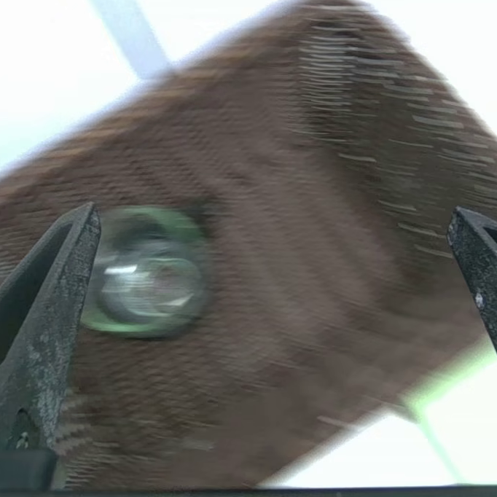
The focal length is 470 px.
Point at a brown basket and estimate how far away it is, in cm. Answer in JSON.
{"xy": [310, 130], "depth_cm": 32.5}
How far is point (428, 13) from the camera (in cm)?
36.5
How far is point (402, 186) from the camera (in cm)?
27.5
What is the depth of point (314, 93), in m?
0.295
